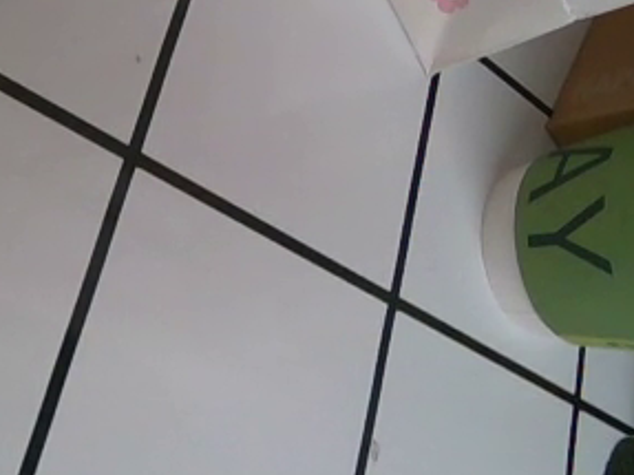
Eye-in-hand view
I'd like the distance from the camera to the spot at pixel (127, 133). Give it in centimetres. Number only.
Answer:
21.4
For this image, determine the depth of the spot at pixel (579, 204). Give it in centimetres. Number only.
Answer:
28.1
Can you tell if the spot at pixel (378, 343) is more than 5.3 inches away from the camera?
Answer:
yep
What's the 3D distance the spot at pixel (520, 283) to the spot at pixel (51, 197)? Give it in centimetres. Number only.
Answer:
16.5
